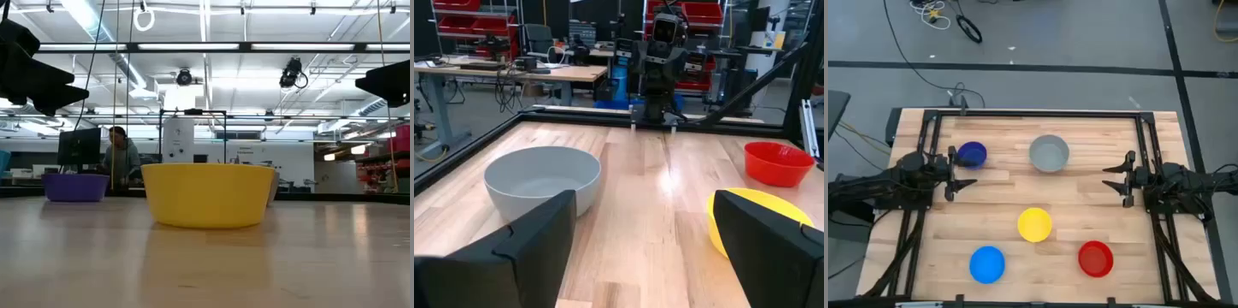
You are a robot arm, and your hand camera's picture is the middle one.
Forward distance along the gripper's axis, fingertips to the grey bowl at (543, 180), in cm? Around 31.5 cm forward.
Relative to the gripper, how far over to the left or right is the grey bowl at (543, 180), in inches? Approximately 5.5 in left.
